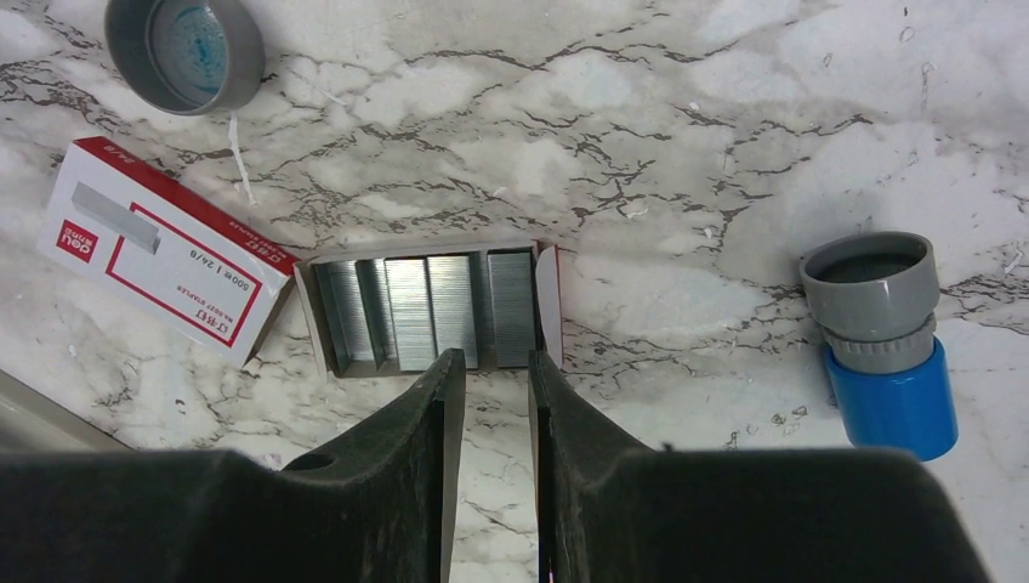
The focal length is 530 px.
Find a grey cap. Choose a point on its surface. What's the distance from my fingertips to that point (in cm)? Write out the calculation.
Where the fingertips would meet: pixel (498, 361), depth ≈ 14.9 cm
Grey cap: pixel (869, 279), depth ≈ 12.6 cm
Ahead = object depth - fingertip depth = 12.6 - 14.9 = -2.3 cm
Right of the fingertips ≈ 9.0 cm
Down from the fingertips ≈ -2.2 cm
Total distance = √(ahead² + right² + down²) = √((-2.3)² + 9.0² + (-2.2)²) = 9.5 cm
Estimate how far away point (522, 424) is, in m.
0.180
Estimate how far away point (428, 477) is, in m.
0.086
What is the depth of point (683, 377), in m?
0.169
